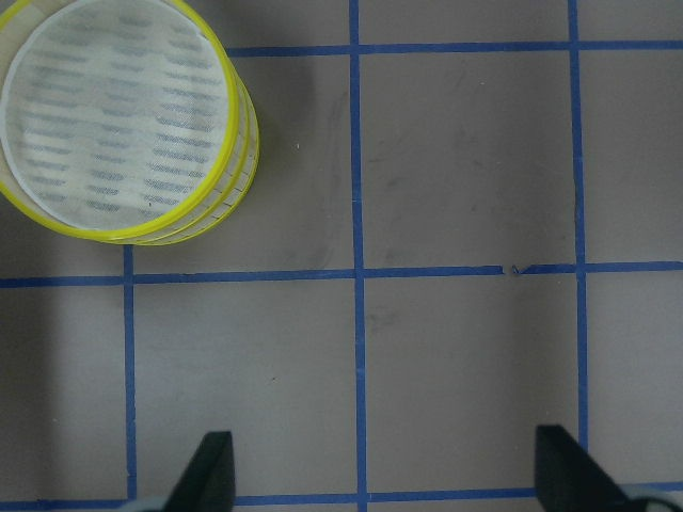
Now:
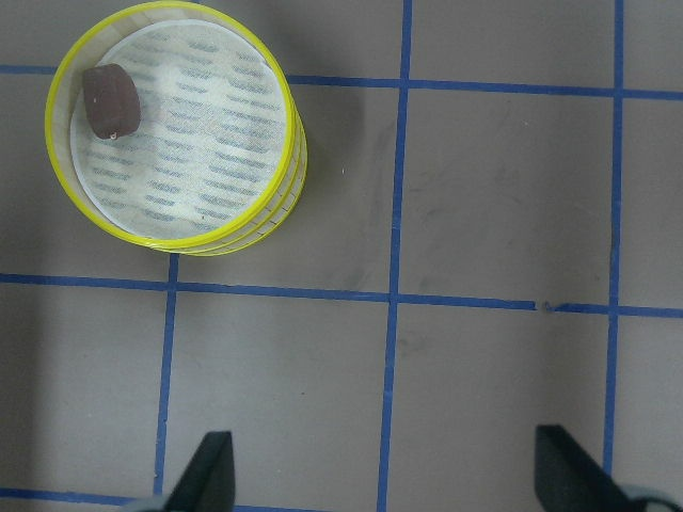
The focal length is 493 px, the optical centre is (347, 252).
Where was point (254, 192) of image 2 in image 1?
[202, 173]
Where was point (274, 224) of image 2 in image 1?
[229, 206]
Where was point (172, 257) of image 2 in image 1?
[125, 249]
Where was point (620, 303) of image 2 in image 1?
[587, 260]
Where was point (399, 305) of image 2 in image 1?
[365, 280]
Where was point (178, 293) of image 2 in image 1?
[136, 286]
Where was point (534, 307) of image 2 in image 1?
[501, 272]
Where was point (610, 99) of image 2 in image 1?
[566, 52]
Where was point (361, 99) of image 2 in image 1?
[310, 69]
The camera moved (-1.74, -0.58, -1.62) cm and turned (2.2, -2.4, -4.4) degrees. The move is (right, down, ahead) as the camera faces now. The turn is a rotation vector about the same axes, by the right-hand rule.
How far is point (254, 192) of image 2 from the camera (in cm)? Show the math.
Same point in image 1: (202, 173)
Lens distortion: small
Corrected for the turn = (202, 173) rotated by (-2.2, 2.4, 4.4) degrees = (231, 183)
Shift in x = 231 - 254 = -23 px
Pixels from centre = 231 - 347 = -116 px
Depth = (focal length * move right - pixels from centre * move ahead) / shift = (493 * (-1.74) - (-116) * (-1.62)) / (-23) = (-857.82 - 187.92) / (-23) = -1045.74 / (-23) = 45.5 cm
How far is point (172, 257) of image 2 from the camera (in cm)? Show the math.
Same point in image 1: (125, 249)
Lens distortion: small
Corrected for the turn = (125, 249) rotated by (-2.2, 2.4, 4.4) degrees = (150, 252)
Shift in x = 150 - 172 = -22 px
Pixels from centre = 150 - 347 = -197 px
Depth = (focal length * move right - pixels from centre * move ahead) / shift = (493 * (-1.74) - (-197) * (-1.62)) / (-22) = (-857.82 - 319.14) / (-22) = -1176.96 / (-22) = 53.5 cm
